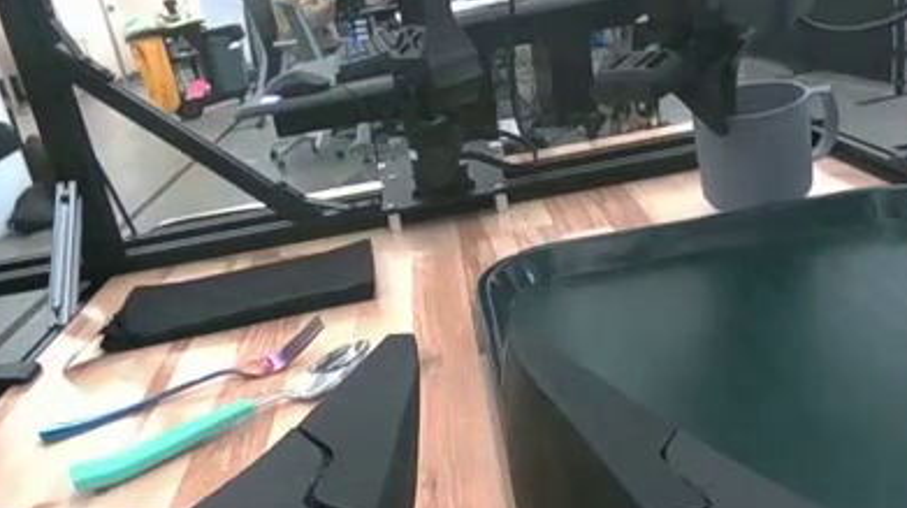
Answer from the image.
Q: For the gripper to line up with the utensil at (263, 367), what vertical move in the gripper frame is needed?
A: Down 22.0 centimeters
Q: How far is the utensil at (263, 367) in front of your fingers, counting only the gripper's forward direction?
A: 36.8 centimeters
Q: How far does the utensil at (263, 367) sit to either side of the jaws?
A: Left 9.8 centimeters
